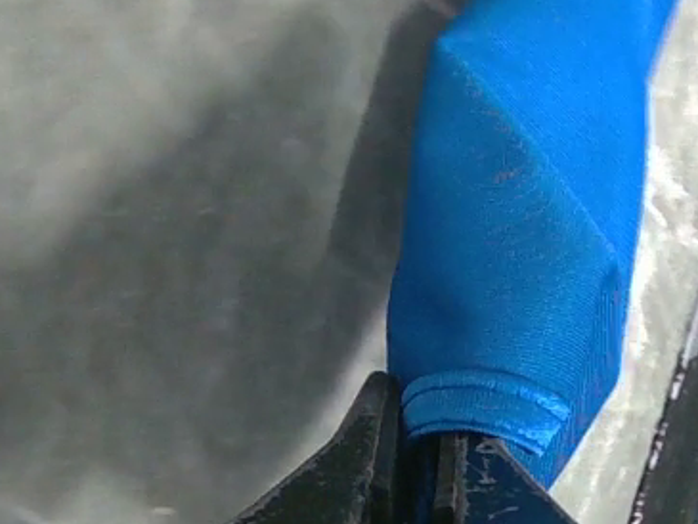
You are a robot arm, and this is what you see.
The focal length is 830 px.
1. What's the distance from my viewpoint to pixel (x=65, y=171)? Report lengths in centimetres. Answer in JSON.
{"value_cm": 14.1}
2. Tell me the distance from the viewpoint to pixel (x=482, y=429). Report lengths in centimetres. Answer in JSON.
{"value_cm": 11.8}
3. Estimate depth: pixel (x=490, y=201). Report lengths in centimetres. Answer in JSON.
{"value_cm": 14.4}
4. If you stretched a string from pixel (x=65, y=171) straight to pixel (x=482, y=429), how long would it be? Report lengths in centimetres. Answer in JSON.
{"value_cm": 7.9}
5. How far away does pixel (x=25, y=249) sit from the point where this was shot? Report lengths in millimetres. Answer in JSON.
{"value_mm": 139}
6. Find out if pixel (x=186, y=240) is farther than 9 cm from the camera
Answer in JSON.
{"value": true}
